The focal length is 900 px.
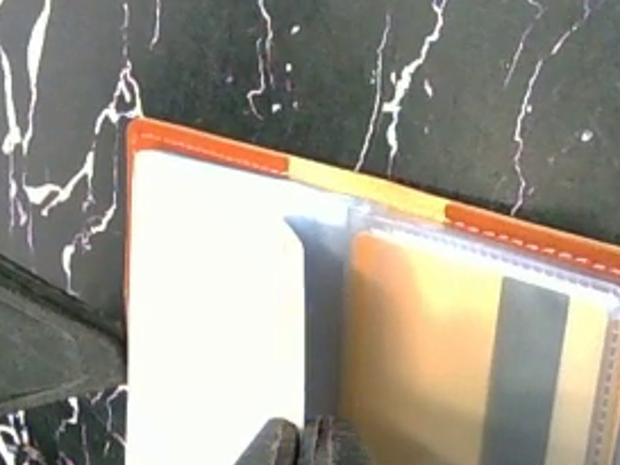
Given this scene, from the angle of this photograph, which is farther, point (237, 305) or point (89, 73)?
point (89, 73)

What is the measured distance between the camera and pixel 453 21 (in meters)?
0.160

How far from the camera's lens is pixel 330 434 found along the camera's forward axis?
0.423 ft

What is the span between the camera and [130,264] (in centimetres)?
22.3

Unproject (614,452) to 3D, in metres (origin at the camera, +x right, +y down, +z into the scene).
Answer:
(0.047, 0.034, 0.133)

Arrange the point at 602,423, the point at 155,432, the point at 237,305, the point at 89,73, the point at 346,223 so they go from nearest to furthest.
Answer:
the point at 602,423
the point at 346,223
the point at 237,305
the point at 155,432
the point at 89,73

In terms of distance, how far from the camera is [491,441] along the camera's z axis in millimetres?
150

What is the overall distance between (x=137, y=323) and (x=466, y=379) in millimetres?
99

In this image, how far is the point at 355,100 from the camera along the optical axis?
0.179 metres

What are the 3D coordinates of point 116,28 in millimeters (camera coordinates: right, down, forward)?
(-48, -51, 234)

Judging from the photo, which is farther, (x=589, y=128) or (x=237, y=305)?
(x=237, y=305)

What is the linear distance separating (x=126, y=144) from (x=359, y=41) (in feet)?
0.279

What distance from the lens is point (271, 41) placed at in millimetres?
194

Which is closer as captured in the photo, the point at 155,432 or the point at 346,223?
the point at 346,223

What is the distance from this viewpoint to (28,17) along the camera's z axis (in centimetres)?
26.6

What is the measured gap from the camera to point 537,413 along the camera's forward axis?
143 mm

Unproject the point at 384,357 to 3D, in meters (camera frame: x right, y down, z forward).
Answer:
(0.014, 0.024, 0.169)

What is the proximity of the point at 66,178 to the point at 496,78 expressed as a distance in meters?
0.148

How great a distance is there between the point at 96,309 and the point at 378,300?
105 millimetres

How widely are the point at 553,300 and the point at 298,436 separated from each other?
48mm

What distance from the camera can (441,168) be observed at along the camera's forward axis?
16.5 cm

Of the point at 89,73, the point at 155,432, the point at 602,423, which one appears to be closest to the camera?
the point at 602,423
